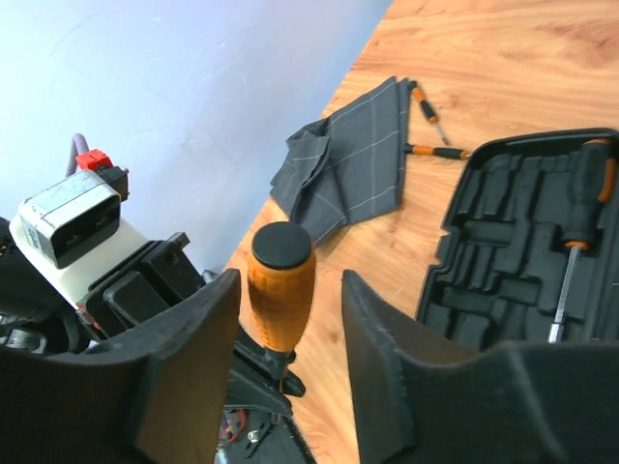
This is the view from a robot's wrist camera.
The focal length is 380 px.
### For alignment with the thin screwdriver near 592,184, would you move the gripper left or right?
Right

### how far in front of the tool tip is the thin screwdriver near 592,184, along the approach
14.8cm

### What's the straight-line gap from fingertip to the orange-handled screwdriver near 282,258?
2.4cm

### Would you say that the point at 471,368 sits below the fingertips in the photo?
Yes

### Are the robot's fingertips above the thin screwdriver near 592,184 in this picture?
No

